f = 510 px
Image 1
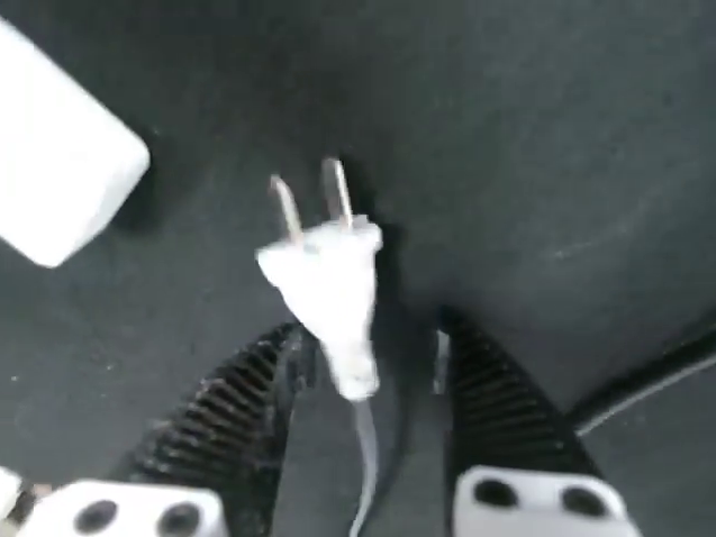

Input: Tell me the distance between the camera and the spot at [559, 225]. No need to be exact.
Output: approximately 4 inches
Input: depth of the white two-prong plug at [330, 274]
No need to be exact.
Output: approximately 4 inches
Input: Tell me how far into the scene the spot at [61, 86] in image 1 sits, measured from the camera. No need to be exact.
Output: approximately 4 inches
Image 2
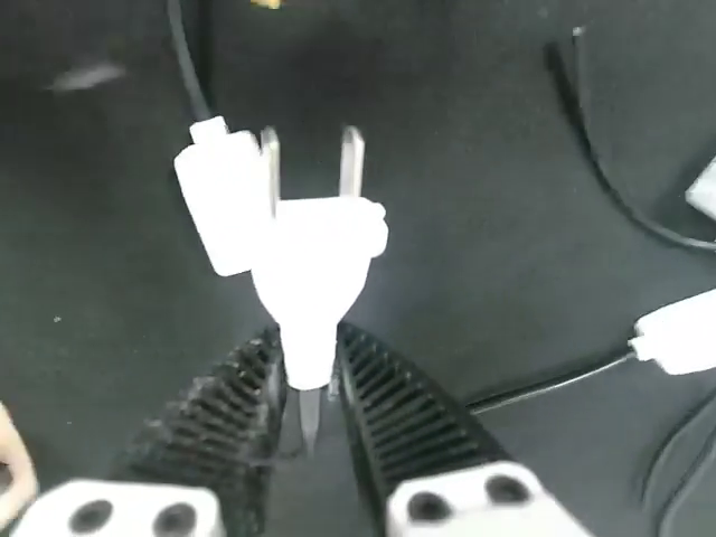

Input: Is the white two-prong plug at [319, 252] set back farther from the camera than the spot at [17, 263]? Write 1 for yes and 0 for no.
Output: 0
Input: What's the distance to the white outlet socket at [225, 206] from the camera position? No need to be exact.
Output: approximately 7 inches
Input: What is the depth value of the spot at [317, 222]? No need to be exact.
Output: approximately 4 inches
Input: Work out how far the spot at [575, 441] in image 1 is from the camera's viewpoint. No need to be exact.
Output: approximately 3 inches
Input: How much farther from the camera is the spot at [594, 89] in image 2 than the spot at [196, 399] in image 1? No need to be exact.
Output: 4 inches
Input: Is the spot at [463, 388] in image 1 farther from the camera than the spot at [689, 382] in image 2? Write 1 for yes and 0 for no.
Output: 0
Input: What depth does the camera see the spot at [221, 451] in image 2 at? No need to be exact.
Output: approximately 3 inches
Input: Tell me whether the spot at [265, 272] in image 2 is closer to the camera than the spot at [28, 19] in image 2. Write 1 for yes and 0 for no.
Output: 1
